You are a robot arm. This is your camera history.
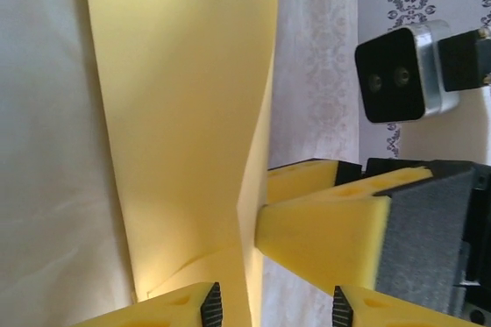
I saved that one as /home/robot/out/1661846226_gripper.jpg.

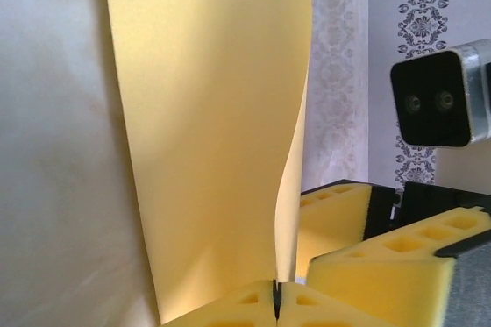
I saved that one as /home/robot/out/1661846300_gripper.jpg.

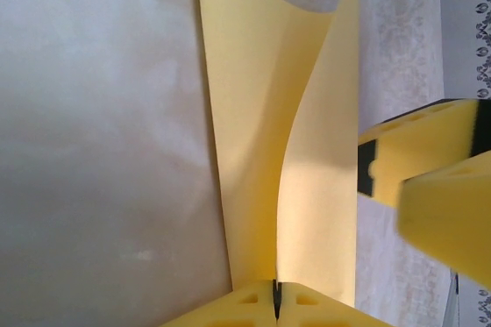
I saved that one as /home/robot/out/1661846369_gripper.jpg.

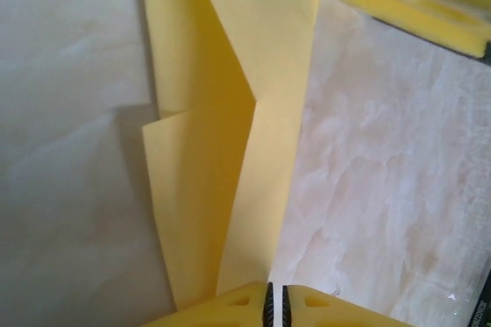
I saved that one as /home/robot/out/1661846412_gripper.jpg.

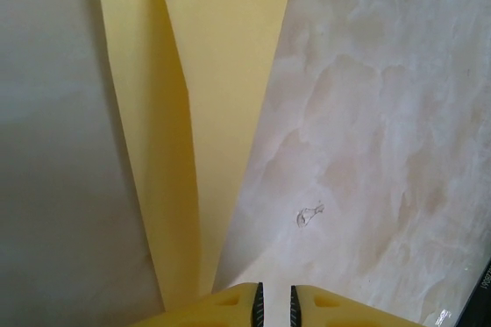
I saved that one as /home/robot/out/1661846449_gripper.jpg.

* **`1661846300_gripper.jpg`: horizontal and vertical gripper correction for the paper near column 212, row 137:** 2.1 cm left and 3.4 cm up
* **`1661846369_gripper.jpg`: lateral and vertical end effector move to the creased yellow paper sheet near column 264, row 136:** 0.4 cm left and 3.6 cm up
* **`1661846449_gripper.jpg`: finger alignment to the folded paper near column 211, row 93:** 1.6 cm left and 5.4 cm up
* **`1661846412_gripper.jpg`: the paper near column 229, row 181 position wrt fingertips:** 1.2 cm left, 3.4 cm up and 0.5 cm forward
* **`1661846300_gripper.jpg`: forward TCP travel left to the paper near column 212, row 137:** 3.6 cm
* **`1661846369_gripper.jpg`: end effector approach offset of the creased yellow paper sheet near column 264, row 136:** 3.1 cm
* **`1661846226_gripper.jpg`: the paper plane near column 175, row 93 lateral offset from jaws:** 3.6 cm left
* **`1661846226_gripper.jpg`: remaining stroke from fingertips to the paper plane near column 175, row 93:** 5.2 cm
